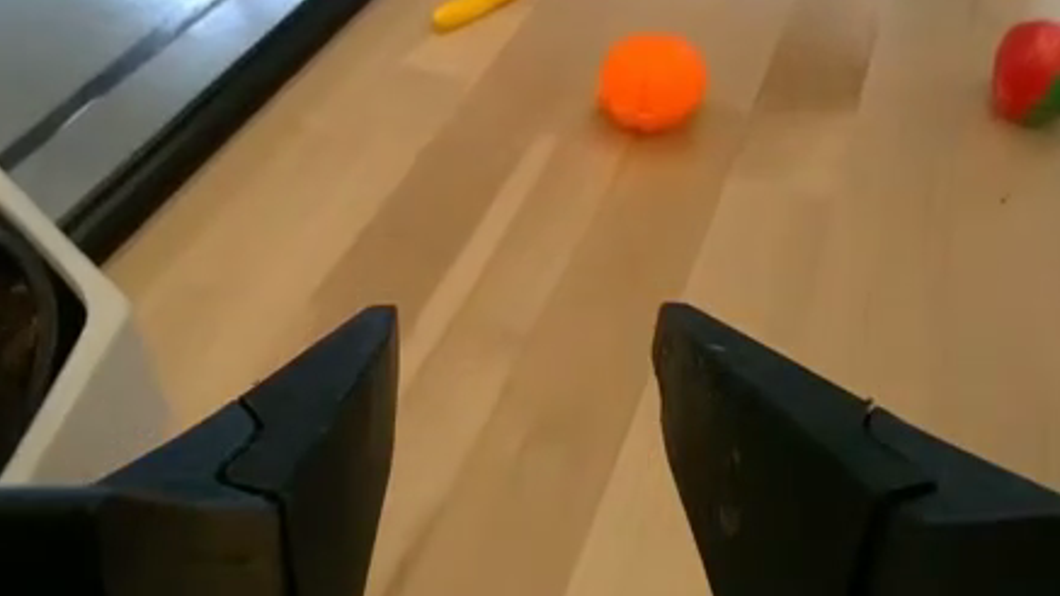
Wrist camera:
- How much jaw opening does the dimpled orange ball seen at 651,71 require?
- about 5.1 cm
